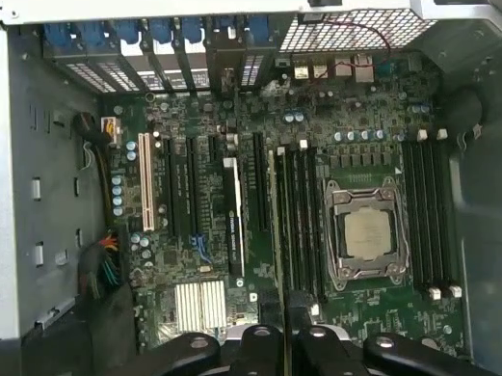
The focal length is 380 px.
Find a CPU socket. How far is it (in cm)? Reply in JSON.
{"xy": [367, 246], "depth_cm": 35.4}
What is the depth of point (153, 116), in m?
0.347
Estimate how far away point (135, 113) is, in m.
0.349
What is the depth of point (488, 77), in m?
0.311
